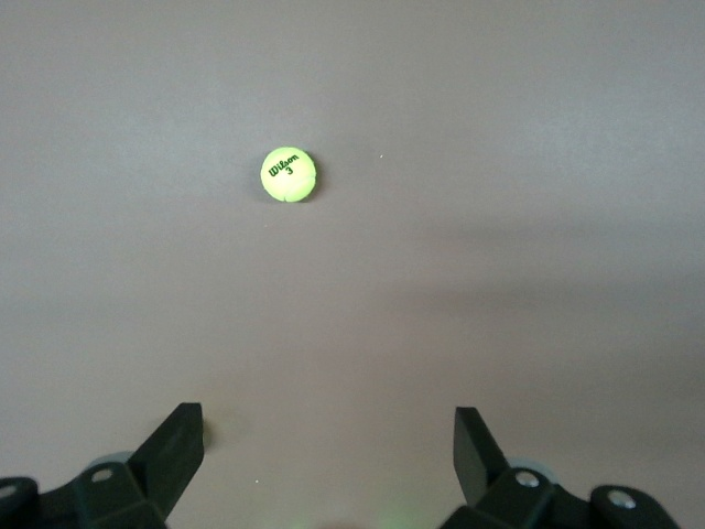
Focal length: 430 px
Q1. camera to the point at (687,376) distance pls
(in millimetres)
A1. Around 630 mm.

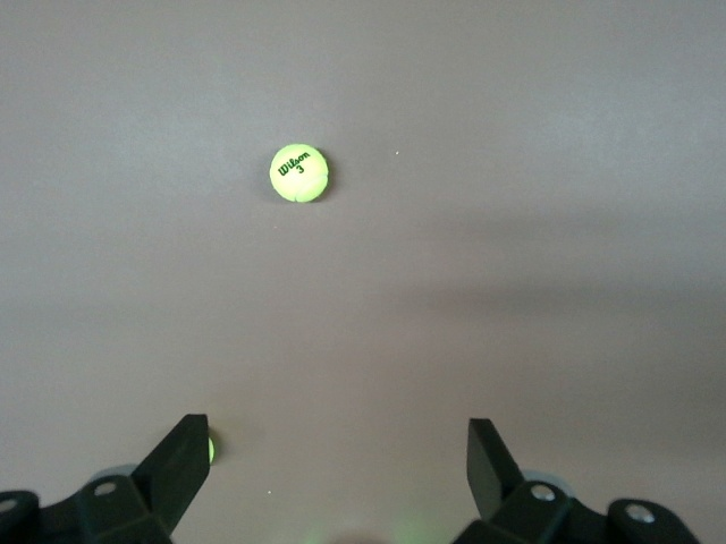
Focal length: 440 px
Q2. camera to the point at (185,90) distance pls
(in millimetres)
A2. Around 541 mm.

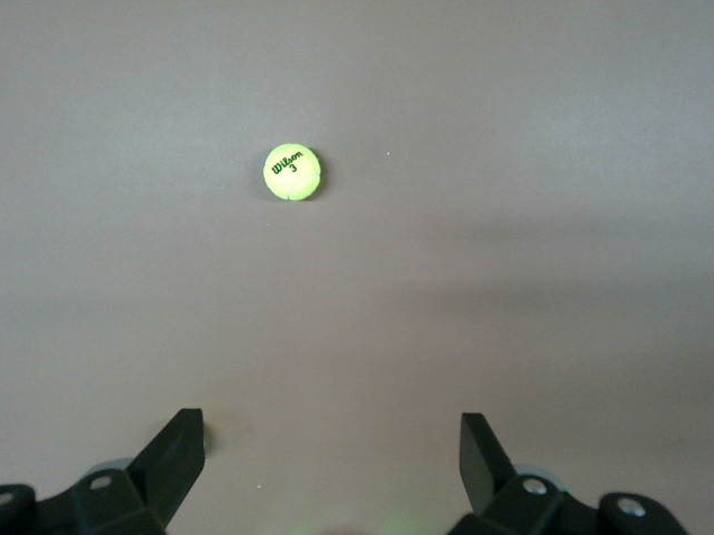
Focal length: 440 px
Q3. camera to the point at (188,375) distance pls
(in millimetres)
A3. Around 628 mm.

